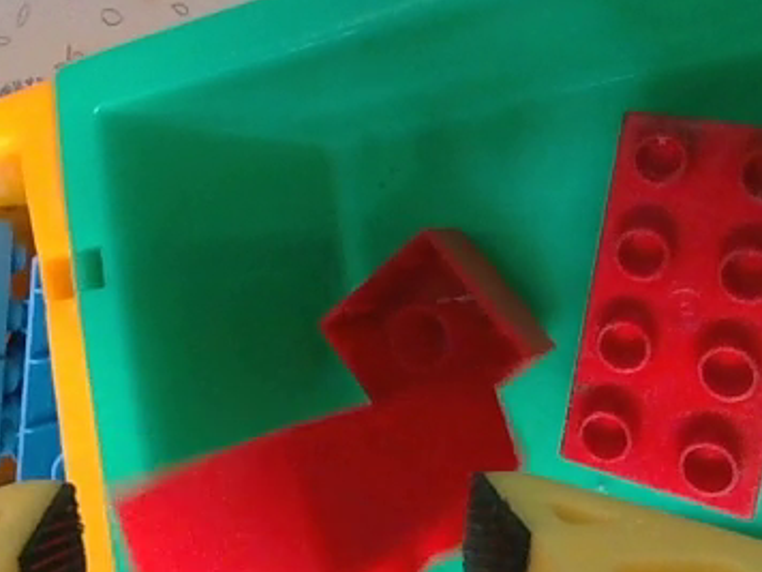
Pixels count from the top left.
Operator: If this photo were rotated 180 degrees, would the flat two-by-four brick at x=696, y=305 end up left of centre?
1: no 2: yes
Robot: 2
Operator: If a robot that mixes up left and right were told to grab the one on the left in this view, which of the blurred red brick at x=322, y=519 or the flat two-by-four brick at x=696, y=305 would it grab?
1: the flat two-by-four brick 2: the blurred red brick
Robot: 1
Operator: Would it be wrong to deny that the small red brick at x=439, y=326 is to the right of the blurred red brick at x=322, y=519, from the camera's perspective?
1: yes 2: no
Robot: 1
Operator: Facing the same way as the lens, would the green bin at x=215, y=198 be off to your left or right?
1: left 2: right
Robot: 1
